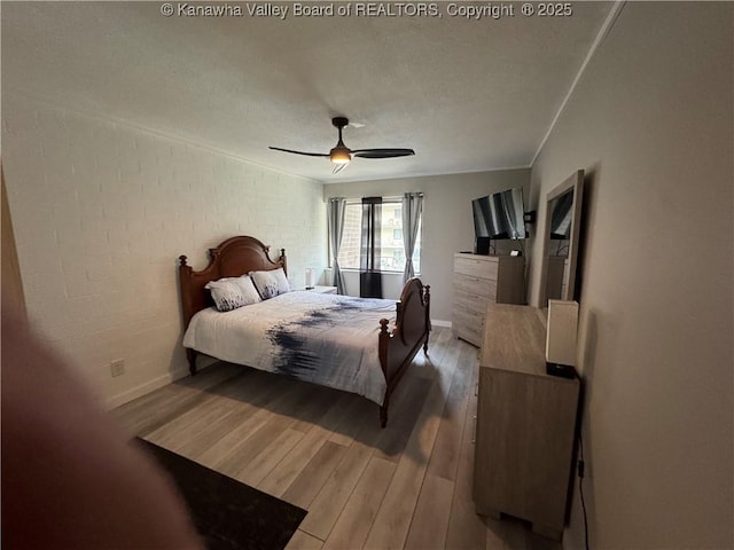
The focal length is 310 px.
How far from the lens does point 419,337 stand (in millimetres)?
3289

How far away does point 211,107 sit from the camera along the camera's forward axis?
222 cm

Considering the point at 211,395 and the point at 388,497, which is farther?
the point at 211,395

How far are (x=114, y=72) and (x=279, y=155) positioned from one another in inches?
71.3

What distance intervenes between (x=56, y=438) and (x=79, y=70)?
7.90ft

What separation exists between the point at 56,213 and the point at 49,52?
3.55ft

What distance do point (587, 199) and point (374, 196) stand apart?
12.1 ft

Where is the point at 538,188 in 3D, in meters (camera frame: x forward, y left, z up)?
(3.28, -1.79, 0.90)

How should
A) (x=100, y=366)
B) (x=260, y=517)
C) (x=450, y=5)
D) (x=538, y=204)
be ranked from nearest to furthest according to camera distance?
(x=450, y=5) < (x=260, y=517) < (x=100, y=366) < (x=538, y=204)

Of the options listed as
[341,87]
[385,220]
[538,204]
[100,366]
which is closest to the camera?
[341,87]

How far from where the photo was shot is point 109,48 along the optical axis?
1551mm

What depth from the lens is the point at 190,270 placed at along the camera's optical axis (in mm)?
3057

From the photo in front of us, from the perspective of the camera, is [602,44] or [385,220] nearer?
[602,44]

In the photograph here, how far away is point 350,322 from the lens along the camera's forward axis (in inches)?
112

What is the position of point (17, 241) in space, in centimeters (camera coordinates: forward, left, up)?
(200, 222, 22)

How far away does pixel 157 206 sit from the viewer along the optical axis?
2.81m

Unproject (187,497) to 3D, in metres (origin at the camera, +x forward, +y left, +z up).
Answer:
(1.75, 1.00, -1.24)

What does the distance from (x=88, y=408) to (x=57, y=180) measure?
283cm

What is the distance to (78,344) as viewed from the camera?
233 centimetres

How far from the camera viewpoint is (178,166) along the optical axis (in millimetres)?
2957

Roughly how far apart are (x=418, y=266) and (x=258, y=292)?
7.85 ft

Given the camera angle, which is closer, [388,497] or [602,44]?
[602,44]

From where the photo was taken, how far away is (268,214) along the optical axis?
417 cm
